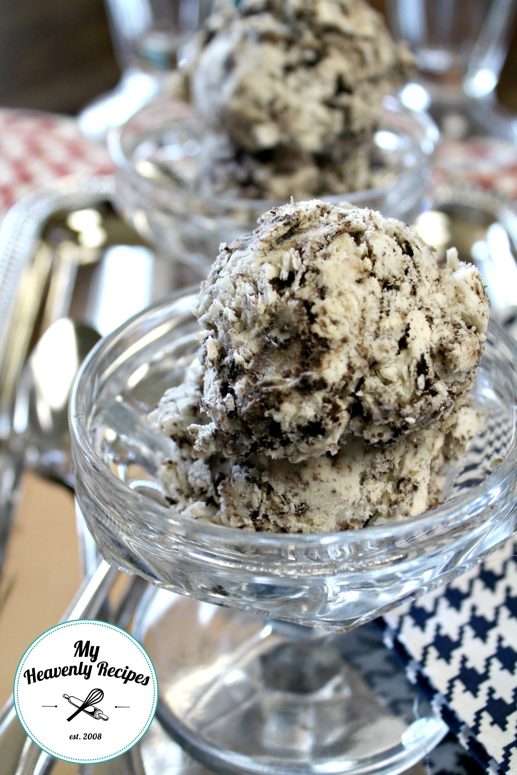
- Can you measure the spot at (x=51, y=517) to the spot at (x=249, y=288), in millimetres? A rough figure will do.
- 115 millimeters
- Say the depth of the ice cream scoop seen at (x=334, y=335). (in millimetres) A rough figure will do.
- Roughly 210 millimeters.
- From the viewpoint of this shot, is the spot at (x=249, y=288) under 330 millimeters away? True or false?
- True
- Camera distance of the spot at (x=333, y=646), in millimetres? A rough figure will do.
- 266 millimeters, roughly.
- Distance of the spot at (x=419, y=618) relative to the ice cream scoop seen at (x=334, y=335), in millimetres? A rough figure will do.
- Best guess: 85 millimeters.
- Compute the depth of the spot at (x=51, y=517) in camera coordinates. (in millimetres) A rough figure will do.
- That's 305 millimeters.
- Give me the range from the camera to the spot at (x=419, y=618). (in millimetres) A rough figure will do.
- Maybe 264 millimeters.
